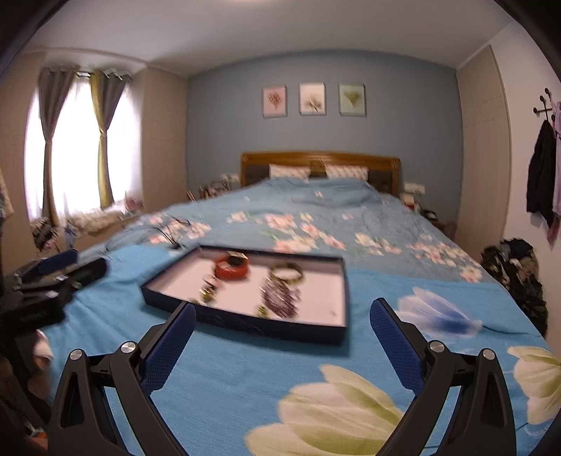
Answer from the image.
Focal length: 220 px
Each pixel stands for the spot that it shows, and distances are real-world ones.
How much distance lies between the spot at pixel (244, 88) and the spot at pixel (211, 125), point to point? A rough figure will do. Reply in plain English. Answer: It comes to 0.7 m.
depth from camera for the spot at pixel (312, 318)
A rough figure will do. Reply in plain English. Answer: About 0.3 m.
ok so the spot at pixel (151, 110) and the spot at pixel (211, 125), which one is further away from the camera in this shot
Reply in plain English. Answer: The spot at pixel (211, 125) sits farther back.
